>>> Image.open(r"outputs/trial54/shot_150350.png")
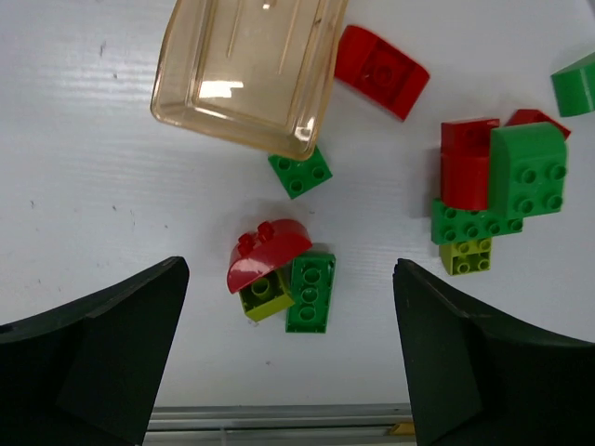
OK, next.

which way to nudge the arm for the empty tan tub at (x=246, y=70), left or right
left
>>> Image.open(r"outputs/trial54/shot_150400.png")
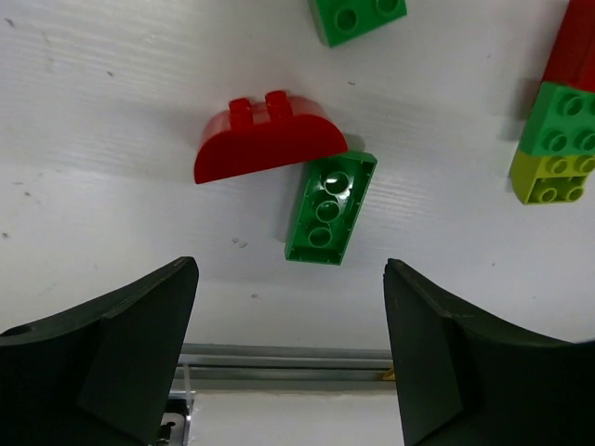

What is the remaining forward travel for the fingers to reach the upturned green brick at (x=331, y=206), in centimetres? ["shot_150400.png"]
4.5 centimetres
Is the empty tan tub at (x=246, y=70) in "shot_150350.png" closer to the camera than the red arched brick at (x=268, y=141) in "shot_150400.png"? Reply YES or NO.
NO
